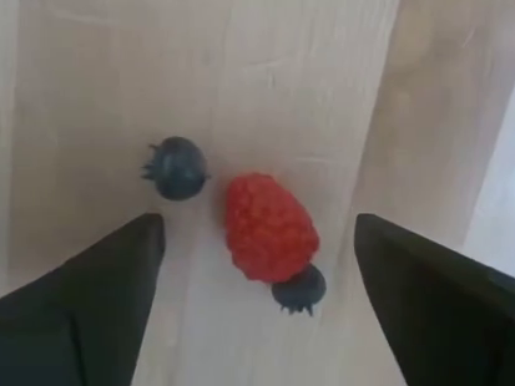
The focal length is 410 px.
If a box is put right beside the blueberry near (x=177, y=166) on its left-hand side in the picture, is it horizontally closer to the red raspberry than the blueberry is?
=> no
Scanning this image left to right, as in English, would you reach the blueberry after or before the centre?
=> before
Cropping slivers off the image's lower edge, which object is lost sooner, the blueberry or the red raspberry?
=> the red raspberry
